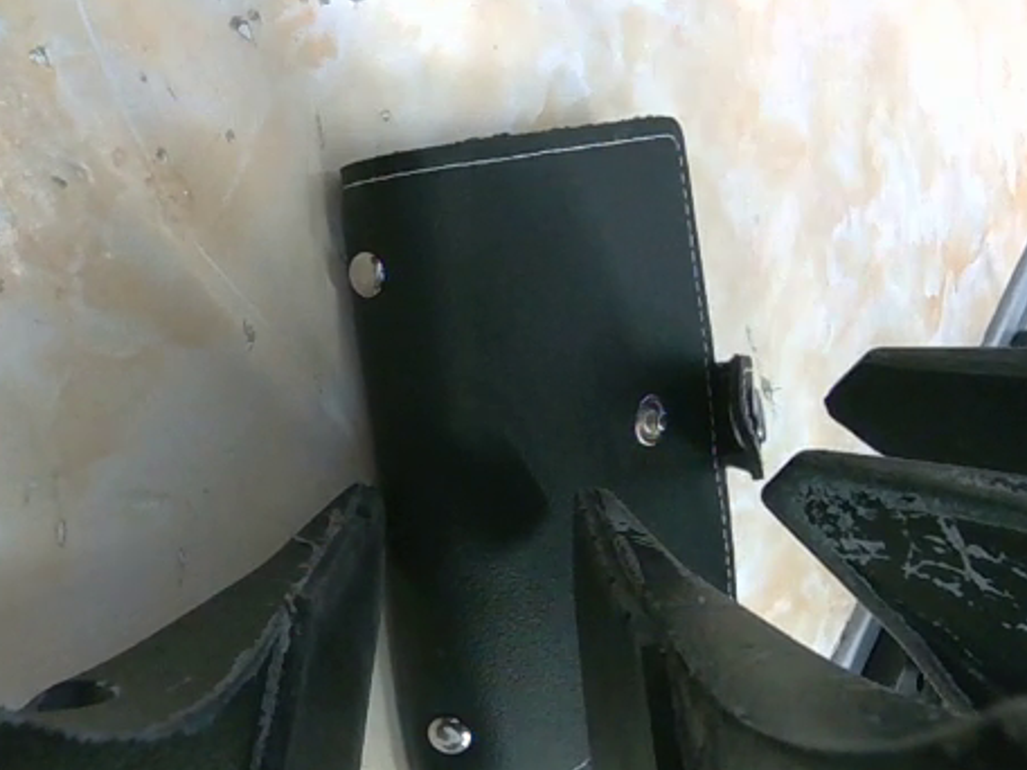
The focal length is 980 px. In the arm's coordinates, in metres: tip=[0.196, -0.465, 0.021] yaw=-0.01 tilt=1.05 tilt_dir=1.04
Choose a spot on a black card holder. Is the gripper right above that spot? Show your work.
Black card holder: pixel (548, 383)
Going straight down, the gripper lands at: (466, 510)
Gap right in the picture: about 0.016 m
Gap up in the picture: about 0.019 m
Picture right, in the arm's axes = (cos(yaw), sin(yaw)) = (cos(-0.01), sin(-0.01)) = (1.000, -0.010)
Picture up, in the arm's axes = (-sin(yaw), cos(yaw)) = (0.010, 1.000)
Move = gap right * picture right + gap up * picture up = 0.016 * (1.000, -0.010) + 0.019 * (0.010, 1.000) = (0.016, 0.019) m
Target = tip + move = (0.196, -0.465) + (0.016, 0.019) = (0.212, -0.446) m
Distance to move = sqrt(0.016^2 + 0.019^2) = 0.025 m
Lined up (within 0.02 m)? 0.025 >= 0.02, so no
